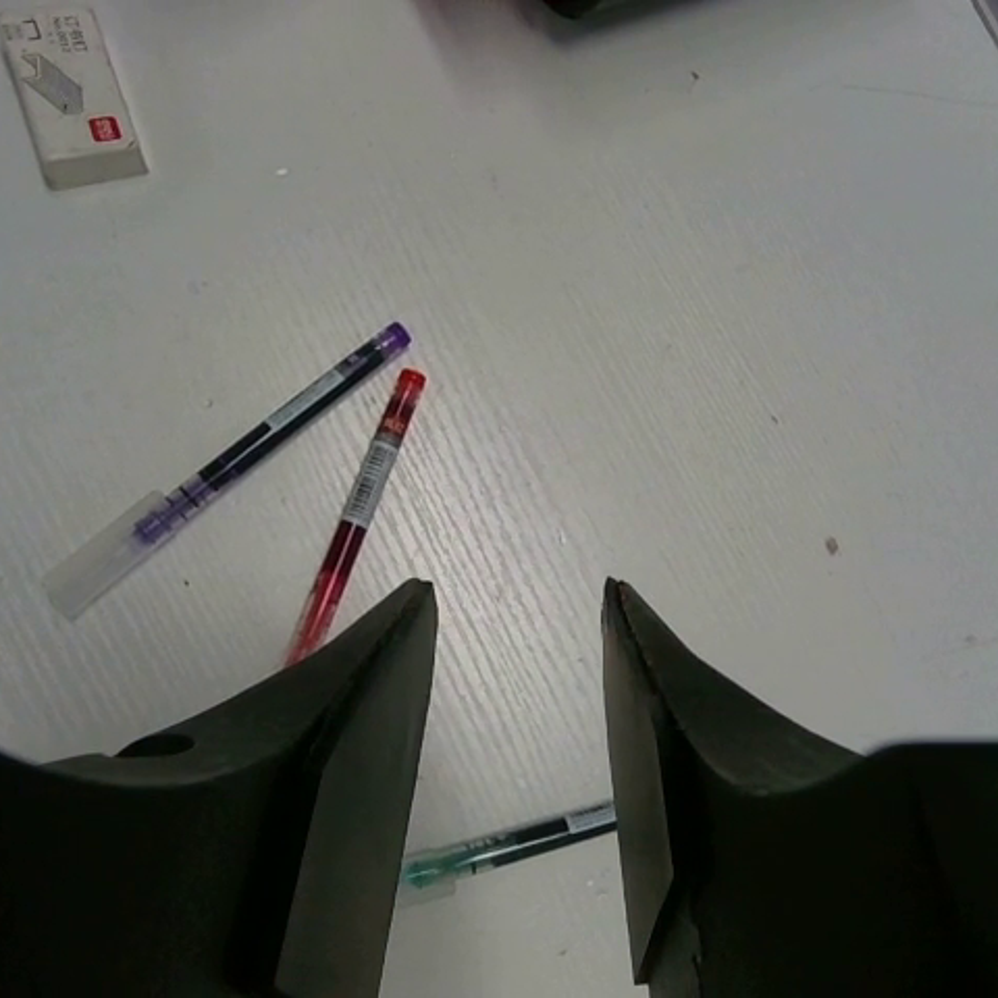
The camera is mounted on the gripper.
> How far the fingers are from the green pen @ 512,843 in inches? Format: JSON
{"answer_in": 6.1}
